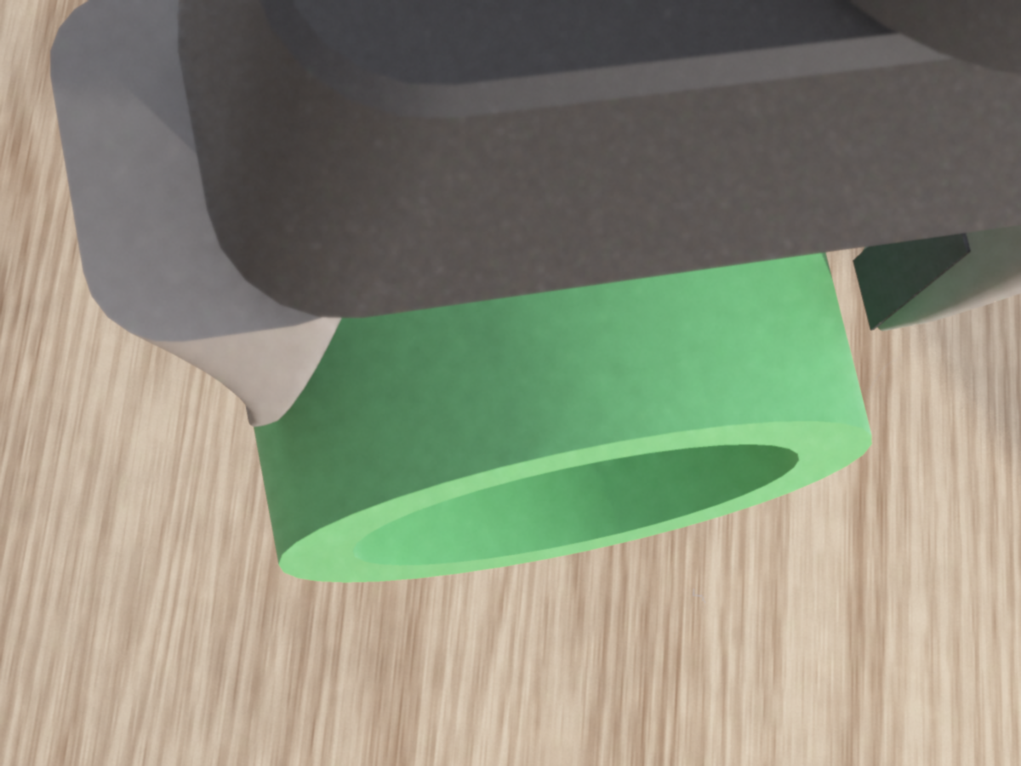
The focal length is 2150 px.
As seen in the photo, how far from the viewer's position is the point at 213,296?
9.05 inches

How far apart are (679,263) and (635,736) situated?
472 millimetres

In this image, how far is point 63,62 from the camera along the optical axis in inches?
9.20

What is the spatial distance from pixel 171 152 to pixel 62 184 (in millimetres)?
525

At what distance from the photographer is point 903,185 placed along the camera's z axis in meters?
0.22

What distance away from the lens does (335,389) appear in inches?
12.88

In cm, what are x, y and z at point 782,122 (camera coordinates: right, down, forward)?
(2.4, -2.3, 19.1)

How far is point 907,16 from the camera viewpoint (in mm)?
175

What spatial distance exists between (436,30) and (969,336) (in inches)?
23.87

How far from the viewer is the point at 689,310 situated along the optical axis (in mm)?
320

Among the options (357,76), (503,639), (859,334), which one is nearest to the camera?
(357,76)

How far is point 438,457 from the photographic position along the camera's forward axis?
31.5cm

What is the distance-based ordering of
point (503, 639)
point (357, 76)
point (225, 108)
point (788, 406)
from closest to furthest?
point (357, 76) → point (225, 108) → point (788, 406) → point (503, 639)

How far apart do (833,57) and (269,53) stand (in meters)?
0.05

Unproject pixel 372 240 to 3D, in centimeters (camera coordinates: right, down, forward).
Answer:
(-1.3, -1.3, 20.1)

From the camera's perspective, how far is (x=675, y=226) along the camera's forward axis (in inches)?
8.48

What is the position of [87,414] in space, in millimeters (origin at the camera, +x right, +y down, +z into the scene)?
(-139, 11, 709)

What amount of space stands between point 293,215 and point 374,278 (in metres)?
0.01

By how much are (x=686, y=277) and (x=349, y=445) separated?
57 millimetres

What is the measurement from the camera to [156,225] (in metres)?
0.23

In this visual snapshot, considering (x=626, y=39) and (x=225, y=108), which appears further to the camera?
(x=225, y=108)

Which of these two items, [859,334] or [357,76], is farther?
[859,334]
